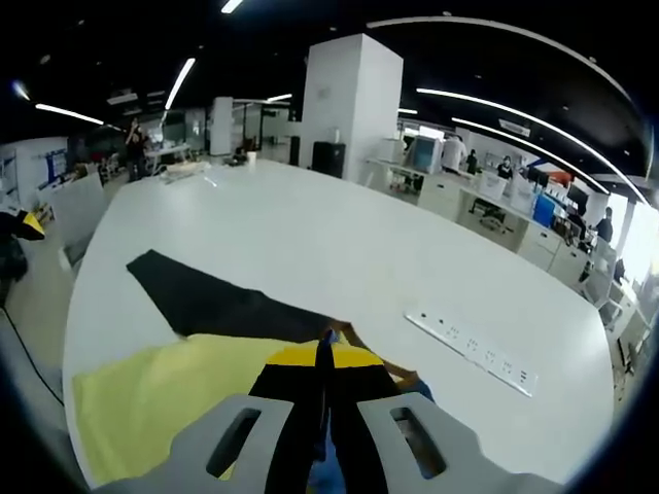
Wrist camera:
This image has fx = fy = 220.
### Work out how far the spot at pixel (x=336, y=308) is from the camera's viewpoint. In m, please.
approx. 0.338 meters

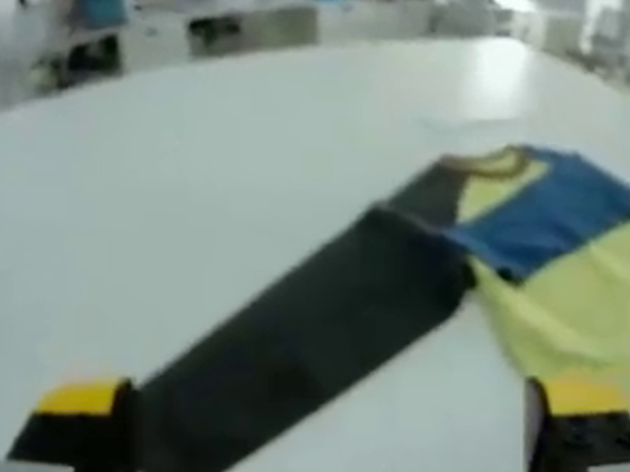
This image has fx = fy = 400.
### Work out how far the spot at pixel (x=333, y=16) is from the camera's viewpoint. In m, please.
approx. 2.186 meters

